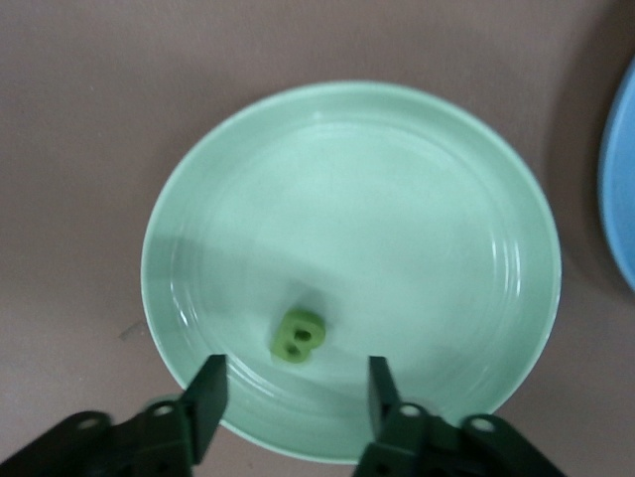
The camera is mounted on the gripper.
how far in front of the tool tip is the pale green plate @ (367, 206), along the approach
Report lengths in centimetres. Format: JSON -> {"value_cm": 3.2}
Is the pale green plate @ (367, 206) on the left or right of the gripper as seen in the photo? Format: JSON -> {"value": "right"}
